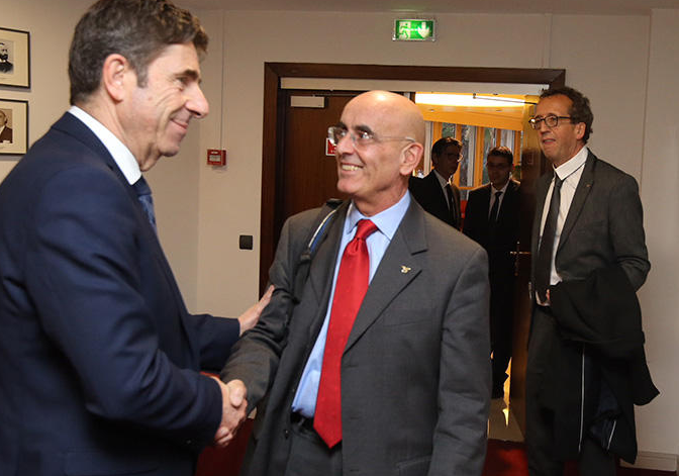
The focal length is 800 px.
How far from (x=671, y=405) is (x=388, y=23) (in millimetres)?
3026

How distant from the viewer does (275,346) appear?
2.10 metres

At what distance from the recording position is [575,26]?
5.21 metres

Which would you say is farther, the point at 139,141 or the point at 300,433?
the point at 300,433

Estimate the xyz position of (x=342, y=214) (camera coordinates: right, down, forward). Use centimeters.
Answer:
(1, -6, 218)

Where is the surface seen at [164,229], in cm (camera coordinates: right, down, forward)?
(-120, -6, 549)

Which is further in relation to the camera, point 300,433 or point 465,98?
point 465,98

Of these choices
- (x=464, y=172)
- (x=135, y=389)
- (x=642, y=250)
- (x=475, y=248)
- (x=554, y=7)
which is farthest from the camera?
(x=464, y=172)

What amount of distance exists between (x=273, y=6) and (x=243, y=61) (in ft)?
1.45

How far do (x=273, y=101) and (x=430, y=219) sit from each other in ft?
11.9

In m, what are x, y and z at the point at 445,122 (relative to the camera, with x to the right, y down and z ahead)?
(2.09, -2.28, 16.01)

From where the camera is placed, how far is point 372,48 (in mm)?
5431

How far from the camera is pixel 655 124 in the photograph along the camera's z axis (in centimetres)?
492

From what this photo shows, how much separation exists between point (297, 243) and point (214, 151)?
142 inches

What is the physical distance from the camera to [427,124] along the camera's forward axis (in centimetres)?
1525

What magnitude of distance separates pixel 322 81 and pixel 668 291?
2618 mm

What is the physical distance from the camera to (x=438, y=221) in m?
2.14

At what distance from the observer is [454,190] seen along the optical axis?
21.2ft

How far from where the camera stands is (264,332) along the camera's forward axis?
83.4 inches

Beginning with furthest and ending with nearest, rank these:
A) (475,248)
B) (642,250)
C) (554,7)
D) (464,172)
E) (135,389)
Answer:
(464,172) → (554,7) → (642,250) → (475,248) → (135,389)

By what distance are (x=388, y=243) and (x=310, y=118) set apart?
12.5 ft

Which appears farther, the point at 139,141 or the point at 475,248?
the point at 475,248

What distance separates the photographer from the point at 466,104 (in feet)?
36.6
